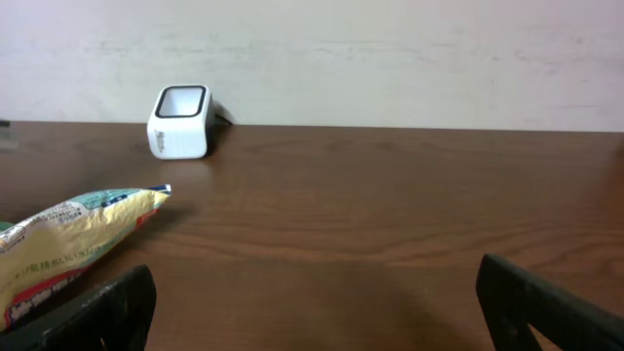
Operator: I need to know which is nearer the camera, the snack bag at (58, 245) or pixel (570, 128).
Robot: The snack bag at (58, 245)
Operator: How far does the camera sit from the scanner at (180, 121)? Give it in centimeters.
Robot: Around 46.9 cm
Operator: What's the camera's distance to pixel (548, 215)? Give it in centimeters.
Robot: Around 36.9 cm
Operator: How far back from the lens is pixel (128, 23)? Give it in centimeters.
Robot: Around 53.5 cm
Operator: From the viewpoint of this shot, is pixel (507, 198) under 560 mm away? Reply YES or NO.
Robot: YES
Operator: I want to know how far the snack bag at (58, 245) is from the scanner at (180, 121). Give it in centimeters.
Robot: Around 25.6 cm
